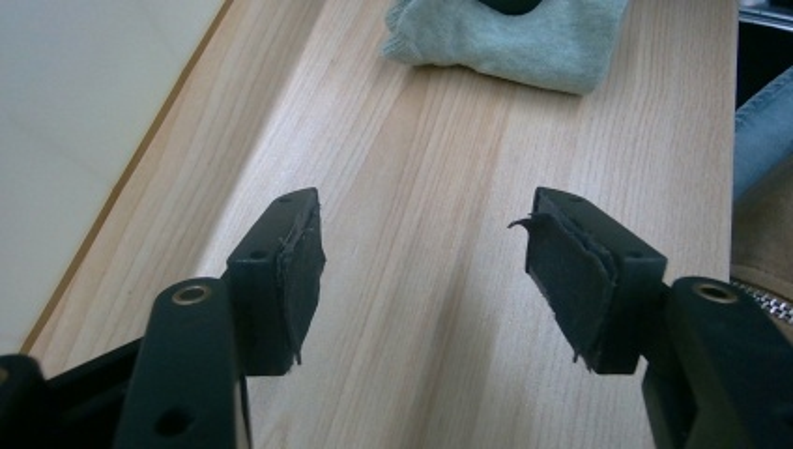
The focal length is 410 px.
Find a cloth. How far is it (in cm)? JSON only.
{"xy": [543, 49], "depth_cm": 15.8}
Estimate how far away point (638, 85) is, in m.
0.162
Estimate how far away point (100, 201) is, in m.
0.146
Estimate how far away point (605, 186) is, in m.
0.148
